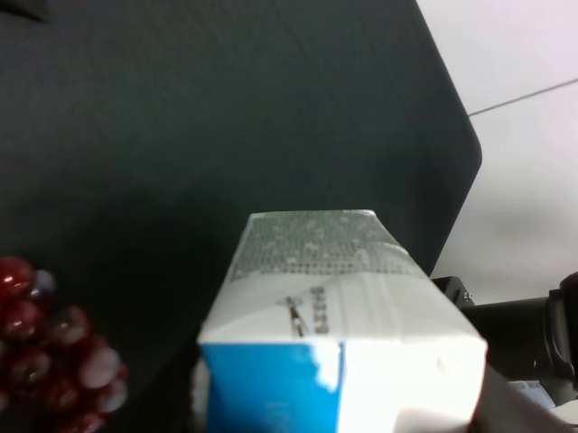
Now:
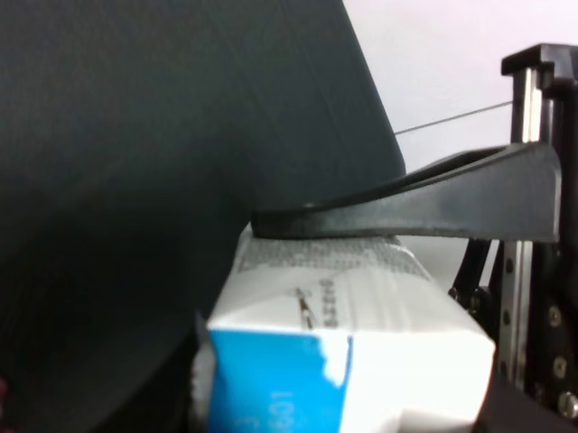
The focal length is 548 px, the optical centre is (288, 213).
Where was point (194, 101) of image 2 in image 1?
[272, 97]
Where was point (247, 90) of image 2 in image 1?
[320, 82]
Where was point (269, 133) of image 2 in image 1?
[344, 122]
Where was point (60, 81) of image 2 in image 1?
[154, 87]
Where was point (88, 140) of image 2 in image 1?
[180, 140]
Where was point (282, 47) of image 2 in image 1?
[352, 37]
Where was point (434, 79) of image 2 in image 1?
[509, 56]
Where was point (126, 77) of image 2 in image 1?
[210, 78]
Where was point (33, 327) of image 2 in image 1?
[144, 314]
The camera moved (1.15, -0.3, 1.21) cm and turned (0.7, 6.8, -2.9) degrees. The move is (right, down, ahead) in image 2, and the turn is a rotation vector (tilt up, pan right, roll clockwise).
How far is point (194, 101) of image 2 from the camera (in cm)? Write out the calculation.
Same point in image 1: (272, 97)
Lens distortion: small
Corrected for the turn = (272, 97) rotated by (-0.7, -6.8, 2.9) degrees = (212, 101)
Shift in x = 212 − 194 = 18 px
Pixels from centre = 212 − 288 = -76 px
Depth = (focal length × move right − pixels from centre × move ahead) ÷ shift = (548 × 1.15 − (-76) × 1.21) ÷ 18 = (630.2 − (-91.96)) ÷ 18 = 722.16 ÷ 18 = 40.1 cm
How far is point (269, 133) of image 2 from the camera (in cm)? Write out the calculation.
Same point in image 1: (344, 122)
Lens distortion: small
Corrected for the turn = (344, 122) rotated by (-0.7, -6.8, 2.9) degrees = (283, 131)
Shift in x = 283 − 269 = 14 px
Pixels from centre = 283 − 288 = -5 px
Depth = (focal length × move right − pixels from centre × move ahead) ÷ shift = (548 × 1.15 − (-5) × 1.21) ÷ 14 = (630.2 − (-6.05)) ÷ 14 = 636.25 ÷ 14 = 45.4 cm
